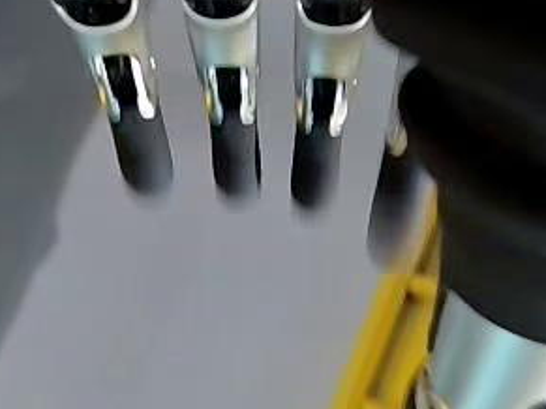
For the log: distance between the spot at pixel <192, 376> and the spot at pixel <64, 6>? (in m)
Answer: 0.748
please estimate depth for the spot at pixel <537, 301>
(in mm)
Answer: 77
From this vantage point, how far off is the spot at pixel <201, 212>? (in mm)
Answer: 814
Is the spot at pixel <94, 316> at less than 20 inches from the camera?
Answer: No.
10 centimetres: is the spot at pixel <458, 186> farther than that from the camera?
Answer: No.
